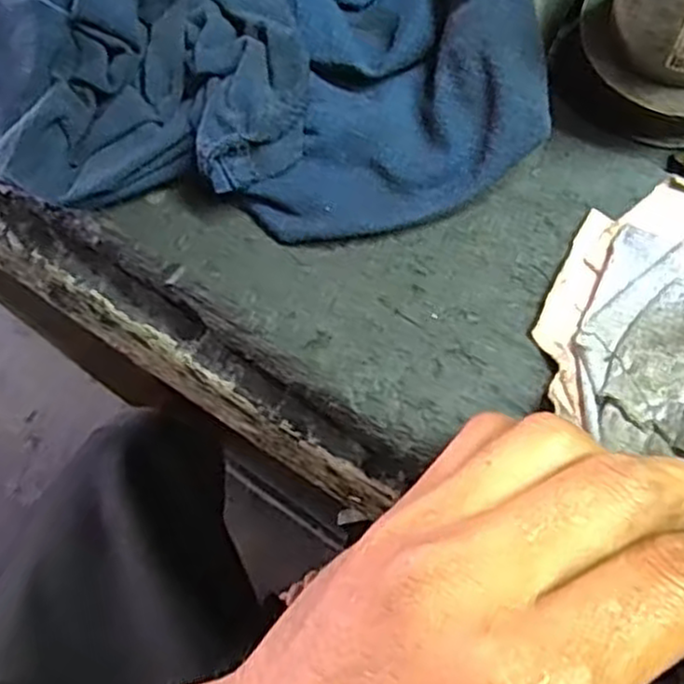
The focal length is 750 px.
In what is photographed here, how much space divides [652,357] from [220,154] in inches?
5.91

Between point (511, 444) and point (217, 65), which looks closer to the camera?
point (511, 444)

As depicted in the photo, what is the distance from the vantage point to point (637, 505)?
16.8 centimetres

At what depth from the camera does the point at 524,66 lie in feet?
0.769

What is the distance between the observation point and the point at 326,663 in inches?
6.52

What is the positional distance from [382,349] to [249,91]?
9.7 centimetres

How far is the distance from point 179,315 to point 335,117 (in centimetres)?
9.1

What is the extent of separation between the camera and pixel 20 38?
260 millimetres

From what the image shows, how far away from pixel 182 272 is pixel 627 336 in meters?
0.146

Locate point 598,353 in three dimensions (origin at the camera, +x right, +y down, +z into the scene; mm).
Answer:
(80, 3, 228)

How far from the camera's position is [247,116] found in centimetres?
24.3

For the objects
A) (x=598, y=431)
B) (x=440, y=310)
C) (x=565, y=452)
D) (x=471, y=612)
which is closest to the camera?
(x=471, y=612)

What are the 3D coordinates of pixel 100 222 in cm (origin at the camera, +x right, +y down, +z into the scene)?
(-8.5, -4.3, 26.5)

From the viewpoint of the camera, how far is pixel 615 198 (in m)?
0.247

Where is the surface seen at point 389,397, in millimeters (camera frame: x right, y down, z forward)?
(15, 16, 233)

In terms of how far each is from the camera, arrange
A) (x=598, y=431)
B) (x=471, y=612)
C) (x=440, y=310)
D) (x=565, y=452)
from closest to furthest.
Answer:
(x=471, y=612) → (x=565, y=452) → (x=598, y=431) → (x=440, y=310)

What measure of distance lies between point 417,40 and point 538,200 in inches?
2.94

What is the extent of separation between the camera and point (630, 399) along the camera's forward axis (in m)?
0.221

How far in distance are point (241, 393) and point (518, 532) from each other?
13.0 centimetres

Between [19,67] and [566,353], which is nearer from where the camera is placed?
[566,353]

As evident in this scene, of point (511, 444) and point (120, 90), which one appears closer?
point (511, 444)

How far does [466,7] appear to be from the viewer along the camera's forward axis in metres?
0.241

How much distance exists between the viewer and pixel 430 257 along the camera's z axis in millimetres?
250
